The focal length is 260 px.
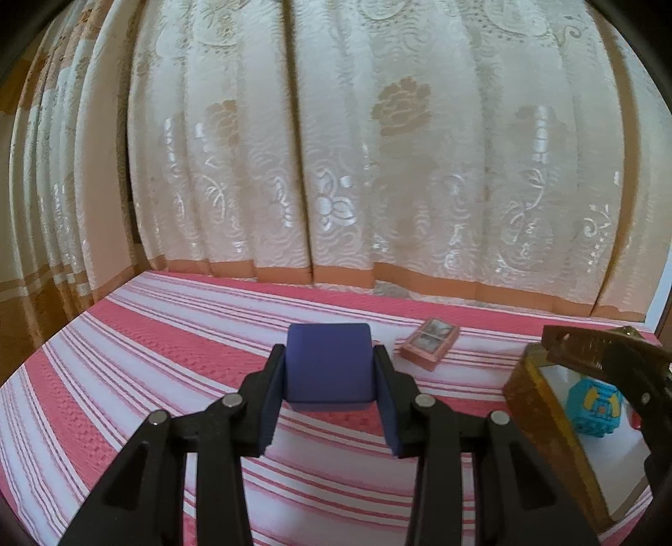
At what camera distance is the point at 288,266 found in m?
0.378

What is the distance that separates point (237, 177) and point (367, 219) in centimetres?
19.8

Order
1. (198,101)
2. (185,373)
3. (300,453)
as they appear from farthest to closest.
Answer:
(198,101) → (185,373) → (300,453)

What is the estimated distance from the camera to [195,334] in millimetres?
282

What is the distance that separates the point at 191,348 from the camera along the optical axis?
25.7cm

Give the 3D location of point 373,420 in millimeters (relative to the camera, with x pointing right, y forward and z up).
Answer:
(36, 186, -107)

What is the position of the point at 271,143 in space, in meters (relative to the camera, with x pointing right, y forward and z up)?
(-0.072, 0.283, 0.182)

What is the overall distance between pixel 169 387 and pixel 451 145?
401mm

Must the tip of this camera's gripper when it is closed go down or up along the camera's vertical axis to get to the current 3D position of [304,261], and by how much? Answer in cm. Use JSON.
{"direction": "up", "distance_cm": 7.2}

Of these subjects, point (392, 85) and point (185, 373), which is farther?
point (392, 85)

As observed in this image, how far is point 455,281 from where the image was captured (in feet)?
1.081

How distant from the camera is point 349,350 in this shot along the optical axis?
108 mm

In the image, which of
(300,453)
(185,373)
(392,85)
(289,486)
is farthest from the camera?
(392,85)

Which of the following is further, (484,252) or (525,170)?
(484,252)

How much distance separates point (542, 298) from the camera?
11.85 inches

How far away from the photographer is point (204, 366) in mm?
235

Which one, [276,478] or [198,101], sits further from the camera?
[198,101]

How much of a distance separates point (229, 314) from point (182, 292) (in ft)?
0.417

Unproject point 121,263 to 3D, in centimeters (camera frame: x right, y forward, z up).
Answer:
(-42.8, 40.2, 5.0)

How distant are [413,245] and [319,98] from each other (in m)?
0.227

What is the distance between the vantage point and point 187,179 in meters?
0.345

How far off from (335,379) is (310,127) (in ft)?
0.907

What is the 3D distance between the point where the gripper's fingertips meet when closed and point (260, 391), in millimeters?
53

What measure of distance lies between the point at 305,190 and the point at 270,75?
6.54 inches

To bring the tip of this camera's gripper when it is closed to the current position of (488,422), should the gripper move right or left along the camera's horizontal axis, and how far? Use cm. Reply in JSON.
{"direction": "right", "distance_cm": 5.1}

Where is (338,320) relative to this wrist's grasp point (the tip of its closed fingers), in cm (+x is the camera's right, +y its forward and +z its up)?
(1.2, 18.2, -0.5)

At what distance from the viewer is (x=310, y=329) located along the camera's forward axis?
11.5cm
